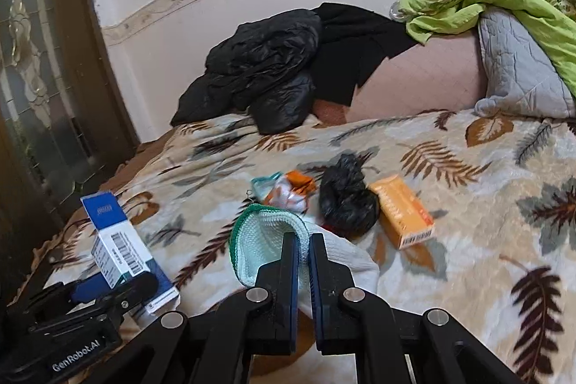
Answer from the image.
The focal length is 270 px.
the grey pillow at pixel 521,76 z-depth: 41.3 centimeters.
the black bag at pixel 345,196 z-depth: 30.3 centimeters.
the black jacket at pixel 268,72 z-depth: 66.4 centimeters.
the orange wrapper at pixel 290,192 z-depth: 33.3 centimeters.
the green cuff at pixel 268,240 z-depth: 13.6 centimeters.
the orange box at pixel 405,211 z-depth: 29.1 centimeters.
